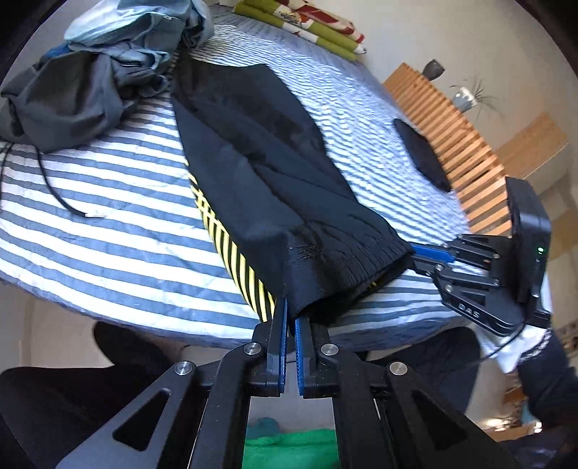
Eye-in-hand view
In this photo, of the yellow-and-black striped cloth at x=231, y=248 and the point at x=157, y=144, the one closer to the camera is the yellow-and-black striped cloth at x=231, y=248.
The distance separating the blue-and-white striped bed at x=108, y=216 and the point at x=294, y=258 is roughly 179 mm.
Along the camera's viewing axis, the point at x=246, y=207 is 185 mm out.
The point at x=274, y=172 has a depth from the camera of 247 mm.
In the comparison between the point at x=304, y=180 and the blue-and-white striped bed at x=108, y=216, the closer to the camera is the blue-and-white striped bed at x=108, y=216.
